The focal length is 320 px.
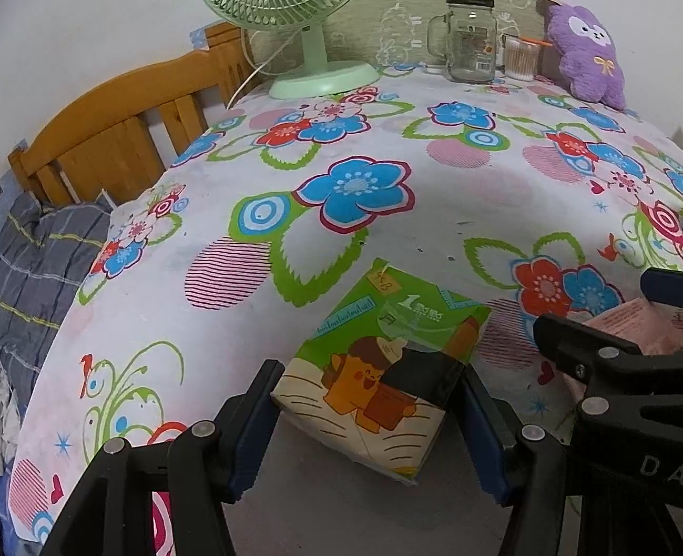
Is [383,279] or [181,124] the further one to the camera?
[181,124]

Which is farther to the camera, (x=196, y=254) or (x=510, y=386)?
(x=196, y=254)

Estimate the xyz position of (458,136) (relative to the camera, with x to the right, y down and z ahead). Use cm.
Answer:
(10.5, -13.0, 26.3)

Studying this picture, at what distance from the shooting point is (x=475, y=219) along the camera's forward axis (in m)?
0.184

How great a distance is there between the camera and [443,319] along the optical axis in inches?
4.29

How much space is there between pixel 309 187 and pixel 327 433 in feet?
0.595

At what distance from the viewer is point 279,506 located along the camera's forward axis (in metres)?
0.097

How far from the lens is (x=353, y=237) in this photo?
18.6 centimetres

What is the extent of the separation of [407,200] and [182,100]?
0.601m

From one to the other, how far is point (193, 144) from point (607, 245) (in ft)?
1.420

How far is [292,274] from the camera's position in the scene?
0.570ft

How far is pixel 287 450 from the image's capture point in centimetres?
11.2

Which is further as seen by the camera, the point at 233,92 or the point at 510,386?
the point at 233,92

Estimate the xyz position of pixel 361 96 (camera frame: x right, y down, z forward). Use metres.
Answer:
(0.022, -0.238, 0.377)

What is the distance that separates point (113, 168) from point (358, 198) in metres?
0.797

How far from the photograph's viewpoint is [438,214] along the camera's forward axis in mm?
191

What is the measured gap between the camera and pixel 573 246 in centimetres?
15.8

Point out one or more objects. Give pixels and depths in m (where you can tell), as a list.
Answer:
- glass jar [468,40]
- green tissue pack [389,351]: 0.102 m
- purple plush toy [592,54]: 0.306 m
- floral tablecloth [362,135]: 0.283 m
